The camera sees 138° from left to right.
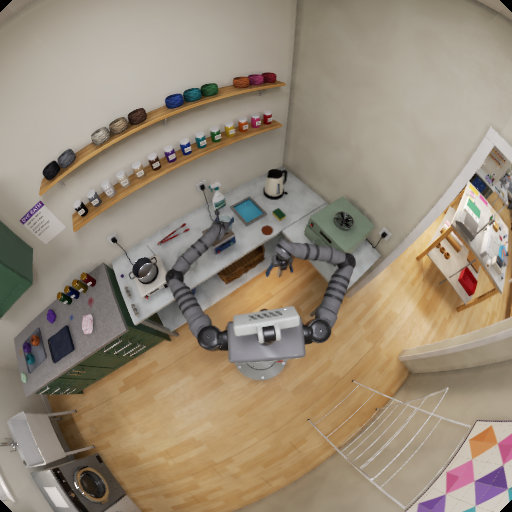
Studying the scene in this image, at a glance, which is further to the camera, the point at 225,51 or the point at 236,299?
the point at 236,299

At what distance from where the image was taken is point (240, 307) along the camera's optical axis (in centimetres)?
218.2

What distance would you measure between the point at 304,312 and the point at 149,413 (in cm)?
200.6

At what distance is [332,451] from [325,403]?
0.591m

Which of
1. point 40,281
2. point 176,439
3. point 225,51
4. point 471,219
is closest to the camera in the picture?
point 225,51

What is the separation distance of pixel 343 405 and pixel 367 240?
1.643 m

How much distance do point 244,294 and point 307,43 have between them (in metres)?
2.311

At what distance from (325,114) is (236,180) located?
92.0 centimetres

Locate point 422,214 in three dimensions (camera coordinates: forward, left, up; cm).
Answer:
(100.1, -101.1, 25.2)

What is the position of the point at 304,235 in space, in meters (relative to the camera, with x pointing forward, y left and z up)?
(1.577, -0.366, 0.155)

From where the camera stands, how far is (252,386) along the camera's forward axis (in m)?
1.796

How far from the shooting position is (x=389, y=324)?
204.5 cm

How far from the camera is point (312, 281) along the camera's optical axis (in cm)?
231.7

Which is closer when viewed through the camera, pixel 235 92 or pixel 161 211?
pixel 235 92

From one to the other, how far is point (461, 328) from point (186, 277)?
3581mm

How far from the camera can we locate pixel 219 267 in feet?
4.767

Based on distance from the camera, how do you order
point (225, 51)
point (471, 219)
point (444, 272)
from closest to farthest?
point (225, 51) → point (471, 219) → point (444, 272)

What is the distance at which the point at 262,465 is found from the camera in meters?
1.371

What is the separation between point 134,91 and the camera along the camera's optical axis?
2.379ft

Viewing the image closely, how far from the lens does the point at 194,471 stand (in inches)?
51.24

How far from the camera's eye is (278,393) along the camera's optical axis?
176.0 centimetres

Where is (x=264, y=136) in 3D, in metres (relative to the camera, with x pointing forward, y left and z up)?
(1.538, -0.069, 0.967)

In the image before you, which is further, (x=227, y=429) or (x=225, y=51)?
(x=227, y=429)
